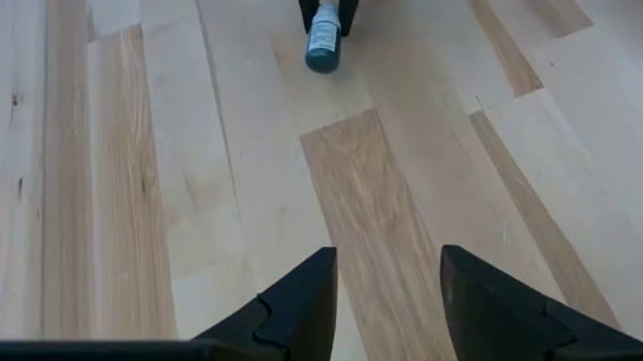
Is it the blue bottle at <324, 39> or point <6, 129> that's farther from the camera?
point <6, 129>

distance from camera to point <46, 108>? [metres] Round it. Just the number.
0.30

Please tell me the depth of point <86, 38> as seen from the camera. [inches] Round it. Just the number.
13

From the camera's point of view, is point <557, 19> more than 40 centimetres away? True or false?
false

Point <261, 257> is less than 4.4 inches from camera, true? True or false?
false

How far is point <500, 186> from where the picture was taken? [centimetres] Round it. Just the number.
20

